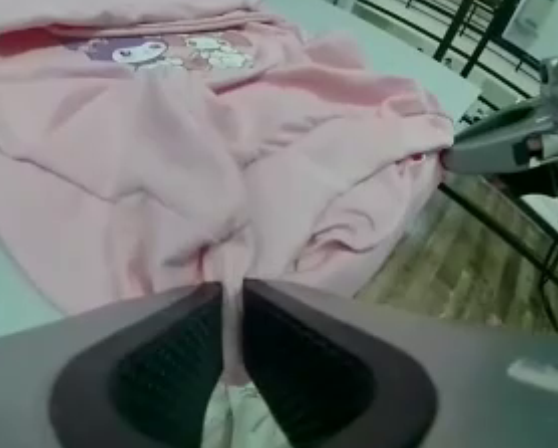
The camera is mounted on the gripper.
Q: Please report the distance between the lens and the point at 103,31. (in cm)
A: It's roughly 20.9 centimetres from the lens.
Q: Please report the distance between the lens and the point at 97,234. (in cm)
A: It's roughly 12.1 centimetres from the lens.
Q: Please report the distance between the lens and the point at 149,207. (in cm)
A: It's roughly 12.9 centimetres from the lens.
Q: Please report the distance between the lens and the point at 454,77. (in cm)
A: It's roughly 47.9 centimetres from the lens.
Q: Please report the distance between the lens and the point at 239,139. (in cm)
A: It's roughly 16.8 centimetres from the lens.
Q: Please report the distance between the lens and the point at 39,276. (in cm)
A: It's roughly 10.6 centimetres from the lens.
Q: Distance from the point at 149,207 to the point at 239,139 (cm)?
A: Close to 6.8 centimetres.
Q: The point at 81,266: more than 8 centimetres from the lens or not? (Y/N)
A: Y
